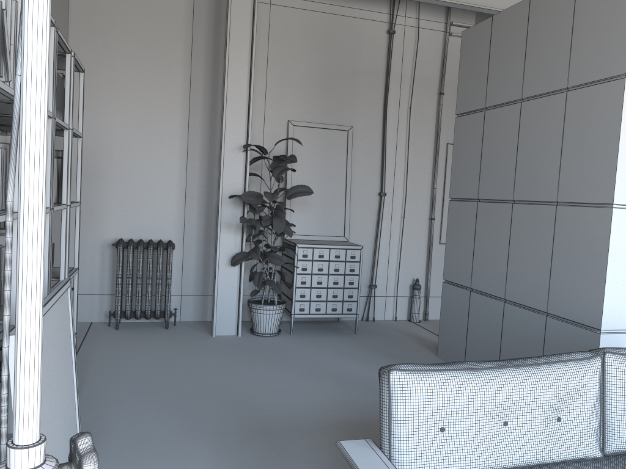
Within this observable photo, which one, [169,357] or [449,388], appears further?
[169,357]

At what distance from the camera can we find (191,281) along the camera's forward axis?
635 centimetres

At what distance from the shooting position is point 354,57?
666 cm

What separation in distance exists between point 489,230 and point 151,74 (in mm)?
3988

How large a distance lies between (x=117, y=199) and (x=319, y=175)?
2343 millimetres

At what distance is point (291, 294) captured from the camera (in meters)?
6.04

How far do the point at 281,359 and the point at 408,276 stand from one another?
103 inches

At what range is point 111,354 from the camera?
497 cm

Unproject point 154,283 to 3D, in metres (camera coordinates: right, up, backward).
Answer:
(-1.82, -0.56, -6.24)

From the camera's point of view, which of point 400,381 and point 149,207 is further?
point 149,207

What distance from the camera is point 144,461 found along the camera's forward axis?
10.1 ft

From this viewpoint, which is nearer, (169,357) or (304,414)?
(304,414)

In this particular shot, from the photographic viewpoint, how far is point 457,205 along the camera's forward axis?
17.2ft

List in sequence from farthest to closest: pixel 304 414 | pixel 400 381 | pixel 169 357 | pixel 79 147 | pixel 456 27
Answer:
pixel 456 27, pixel 169 357, pixel 304 414, pixel 79 147, pixel 400 381

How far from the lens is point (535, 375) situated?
2.22 metres

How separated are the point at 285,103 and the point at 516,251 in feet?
11.0

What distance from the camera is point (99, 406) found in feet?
12.4

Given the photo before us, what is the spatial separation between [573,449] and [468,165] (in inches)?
128

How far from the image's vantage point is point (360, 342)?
19.3ft

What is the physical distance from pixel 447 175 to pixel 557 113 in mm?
3168

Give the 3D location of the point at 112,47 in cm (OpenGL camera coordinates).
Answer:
(-218, 203, -591)

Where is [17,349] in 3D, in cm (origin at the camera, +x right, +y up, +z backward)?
(-24, -9, -44)

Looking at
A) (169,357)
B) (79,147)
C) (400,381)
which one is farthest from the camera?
(169,357)
